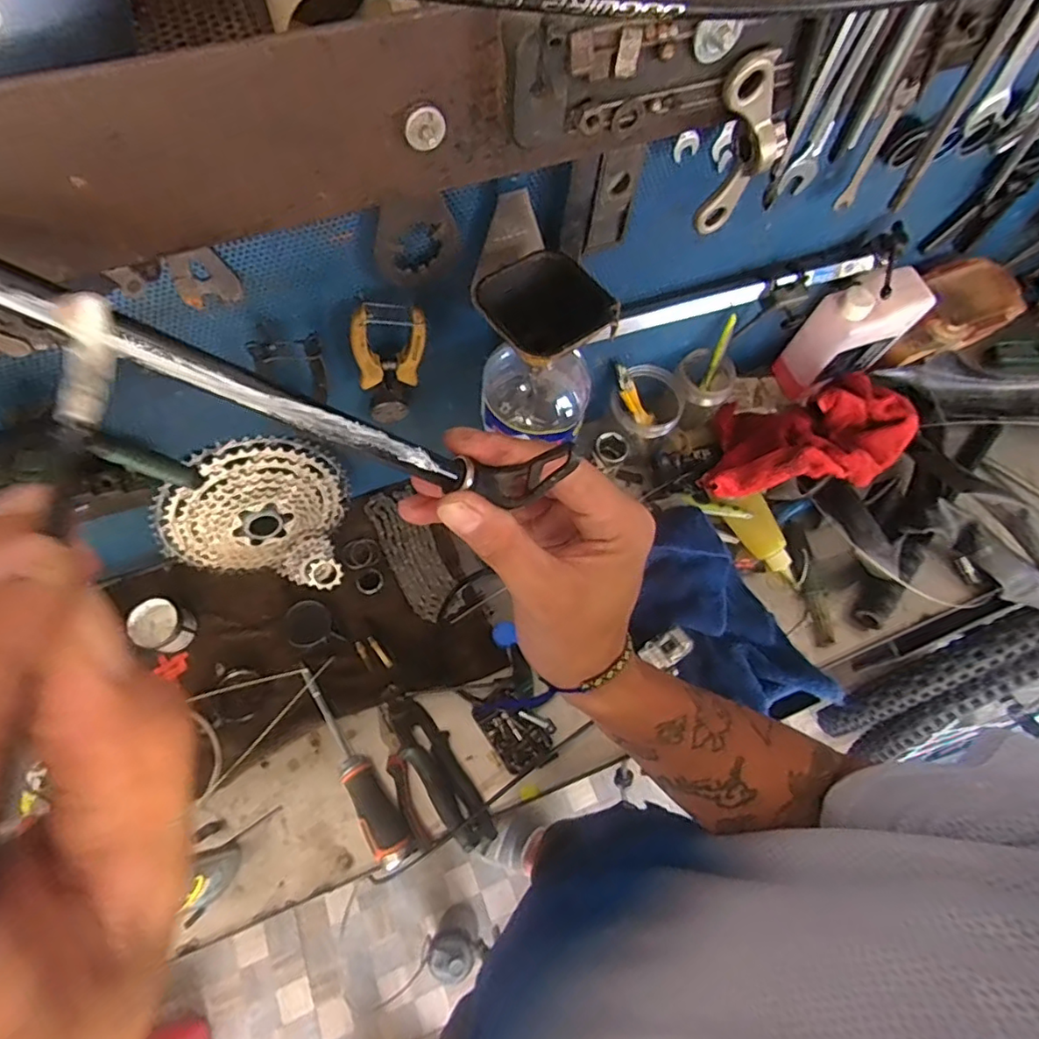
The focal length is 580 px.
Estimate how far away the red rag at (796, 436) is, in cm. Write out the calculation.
Edges: (718, 443), (920, 424)
Actual span across the line of sight ≈ 26.3 cm
Span in the image = √((920 − 718)² + (443 − 424)²) = 203 px
Depth = focal length × actual span / span in the image = 580 × 26.3 / 203 = 75.1 cm
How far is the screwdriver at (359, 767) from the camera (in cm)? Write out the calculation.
Edges: (303, 666), (402, 863)
Actual span across the line of sight ≈ 23.7 cm
Span in the image = √((402 − 303)² + (863 − 666)²) = 220 px
Depth = focal length × actual span / span in the image = 580 × 23.7 / 220 = 62.5 cm
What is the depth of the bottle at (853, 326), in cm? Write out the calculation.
Edges: (783, 392), (915, 269)
Actual span across the line of sight ≈ 24.6 cm
Span in the image = √((915 − 783)² + (392 − 269)²) = 180 px
Depth = focal length × actual span / span in the image = 580 × 24.6 / 180 = 79.3 cm
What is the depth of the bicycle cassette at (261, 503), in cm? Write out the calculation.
Edges: (150, 507), (348, 507)
Actual span across the line of sight ≈ 21.9 cm
Span in the image = 348 − 150 = 198 px
Depth = focal length × actual span / span in the image = 580 × 21.9 / 198 = 64.2 cm
